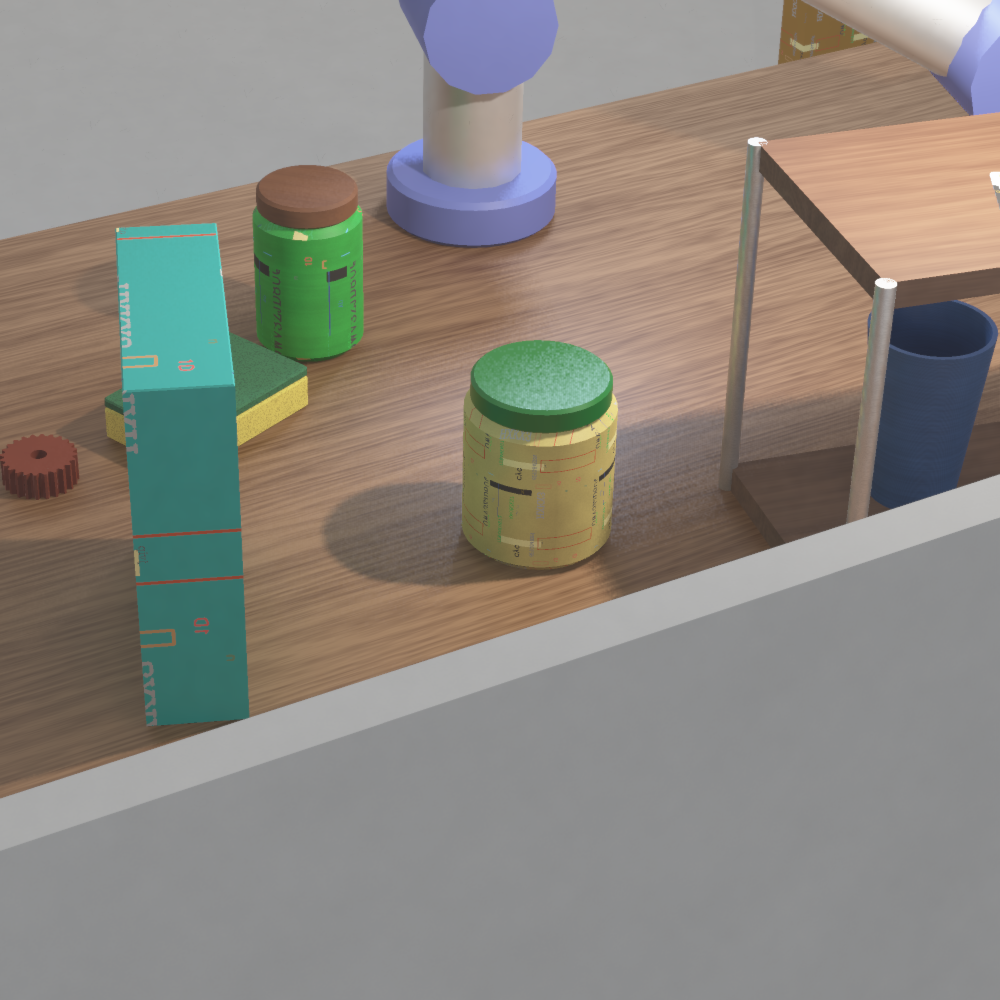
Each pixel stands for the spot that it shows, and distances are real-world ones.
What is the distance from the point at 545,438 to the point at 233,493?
0.704 feet

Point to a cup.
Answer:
(930, 398)

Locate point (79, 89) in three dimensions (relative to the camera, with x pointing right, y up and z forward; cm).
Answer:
(-67.7, 66.1, 400.0)

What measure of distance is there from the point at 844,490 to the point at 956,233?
0.745 feet

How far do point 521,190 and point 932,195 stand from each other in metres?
0.472

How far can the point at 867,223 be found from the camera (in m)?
1.287

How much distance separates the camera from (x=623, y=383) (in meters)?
1.588

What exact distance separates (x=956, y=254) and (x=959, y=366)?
0.129 metres

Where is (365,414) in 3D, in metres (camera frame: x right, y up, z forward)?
(-0.084, 0.053, 1.550)

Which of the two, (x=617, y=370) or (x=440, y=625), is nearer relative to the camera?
(x=440, y=625)

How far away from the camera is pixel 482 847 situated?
0.755 m

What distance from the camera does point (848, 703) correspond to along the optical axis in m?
0.809

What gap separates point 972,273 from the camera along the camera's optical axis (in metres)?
1.248

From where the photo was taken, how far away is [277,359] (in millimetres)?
1547

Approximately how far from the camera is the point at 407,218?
5.706 ft

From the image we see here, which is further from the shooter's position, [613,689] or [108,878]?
[613,689]

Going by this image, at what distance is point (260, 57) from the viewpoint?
4120 millimetres

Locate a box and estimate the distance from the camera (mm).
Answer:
(182, 473), 1207 mm

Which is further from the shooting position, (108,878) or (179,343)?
(179,343)
